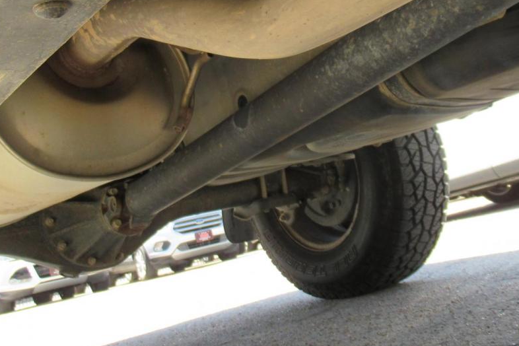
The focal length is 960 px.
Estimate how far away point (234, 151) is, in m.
2.303
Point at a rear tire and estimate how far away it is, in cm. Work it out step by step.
Position in the image: (362, 220)
Endpoints: (284, 275), (442, 164)
Span in the image = sqrt((442 - 284)^2 + (275 - 164)^2) = 193 px
Actual span ≈ 65.6 cm
Depth = focal length * actual span / span in the image = 960 * 65.6 / 193 = 326.3 cm
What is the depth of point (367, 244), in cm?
323.2
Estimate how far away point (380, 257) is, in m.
3.237
